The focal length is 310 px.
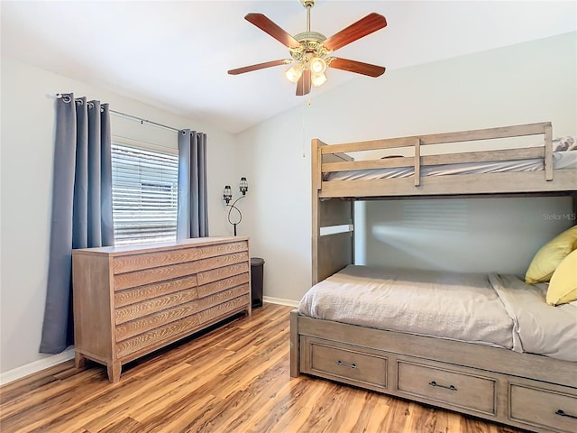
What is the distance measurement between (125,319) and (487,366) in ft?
7.67

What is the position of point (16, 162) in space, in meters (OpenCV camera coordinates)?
(-1.92, -0.38, 2.18)

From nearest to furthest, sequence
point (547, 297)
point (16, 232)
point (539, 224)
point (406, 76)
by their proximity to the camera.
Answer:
point (547, 297), point (16, 232), point (539, 224), point (406, 76)

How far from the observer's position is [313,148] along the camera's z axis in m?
2.41

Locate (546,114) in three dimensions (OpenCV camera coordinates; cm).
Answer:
(226, -90, 270)

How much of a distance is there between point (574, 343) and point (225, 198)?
11.3 ft

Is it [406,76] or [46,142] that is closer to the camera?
[46,142]

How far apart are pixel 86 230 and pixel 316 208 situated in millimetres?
1855

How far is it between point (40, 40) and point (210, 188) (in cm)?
209

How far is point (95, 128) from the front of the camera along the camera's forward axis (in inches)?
99.2

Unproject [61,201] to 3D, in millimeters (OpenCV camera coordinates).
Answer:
(-1728, -113, 2344)

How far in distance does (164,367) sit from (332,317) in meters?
1.36

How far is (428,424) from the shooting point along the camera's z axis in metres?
1.72

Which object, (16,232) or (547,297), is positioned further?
(16,232)

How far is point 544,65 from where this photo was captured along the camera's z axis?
2.70 meters

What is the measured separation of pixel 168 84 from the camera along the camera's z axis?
2.82m

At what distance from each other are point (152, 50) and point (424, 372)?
2916mm

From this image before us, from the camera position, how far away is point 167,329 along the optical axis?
2514 mm

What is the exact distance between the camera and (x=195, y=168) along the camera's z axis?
11.3 feet

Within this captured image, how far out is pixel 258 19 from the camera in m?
1.58

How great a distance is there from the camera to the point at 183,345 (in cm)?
275

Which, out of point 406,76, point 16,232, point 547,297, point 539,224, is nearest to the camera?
point 547,297

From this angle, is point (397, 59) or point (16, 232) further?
point (397, 59)
